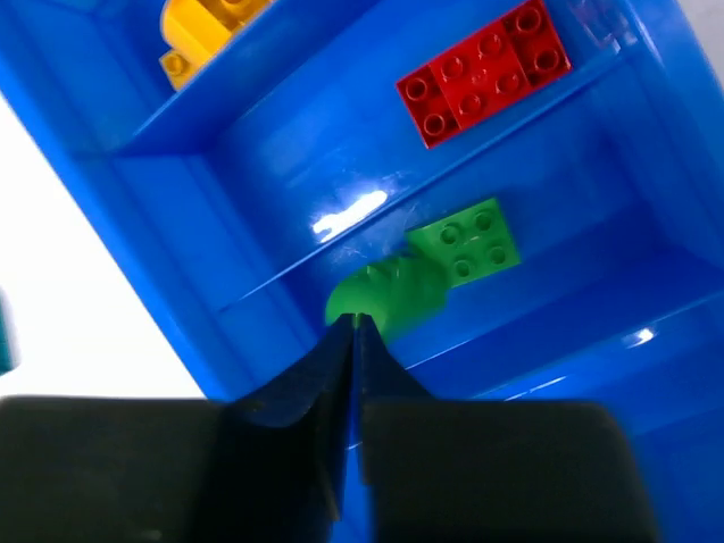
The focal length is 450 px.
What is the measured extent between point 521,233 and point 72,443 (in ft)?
0.66

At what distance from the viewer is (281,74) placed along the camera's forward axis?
211mm

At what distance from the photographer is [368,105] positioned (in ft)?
0.69

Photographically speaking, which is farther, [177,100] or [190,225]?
[190,225]

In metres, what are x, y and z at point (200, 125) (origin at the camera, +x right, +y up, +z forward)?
(-0.076, 0.069, 0.212)

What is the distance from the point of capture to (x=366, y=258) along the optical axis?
0.23 m

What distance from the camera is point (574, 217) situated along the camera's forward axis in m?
0.20

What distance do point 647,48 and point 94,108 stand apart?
8.14 inches

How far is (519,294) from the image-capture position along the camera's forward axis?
21.4cm

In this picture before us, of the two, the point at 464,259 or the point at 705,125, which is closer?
the point at 705,125

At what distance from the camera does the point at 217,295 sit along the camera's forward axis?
0.659 feet

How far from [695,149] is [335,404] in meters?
0.12

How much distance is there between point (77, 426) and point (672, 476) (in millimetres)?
237

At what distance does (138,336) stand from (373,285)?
0.633 feet

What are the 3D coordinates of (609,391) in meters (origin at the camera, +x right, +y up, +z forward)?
(0.122, -0.059, 0.215)

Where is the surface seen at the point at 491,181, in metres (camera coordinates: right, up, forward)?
(0.060, 0.042, 0.204)

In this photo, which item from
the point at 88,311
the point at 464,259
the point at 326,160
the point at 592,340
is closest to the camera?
the point at 592,340

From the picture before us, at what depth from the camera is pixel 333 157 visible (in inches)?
8.80

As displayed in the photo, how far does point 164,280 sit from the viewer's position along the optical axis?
0.18m

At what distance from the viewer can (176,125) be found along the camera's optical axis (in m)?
0.20

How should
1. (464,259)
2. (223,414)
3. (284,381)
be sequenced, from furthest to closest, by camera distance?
(464,259)
(284,381)
(223,414)

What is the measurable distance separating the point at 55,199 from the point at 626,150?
1.061 feet

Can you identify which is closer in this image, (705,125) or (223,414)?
(223,414)
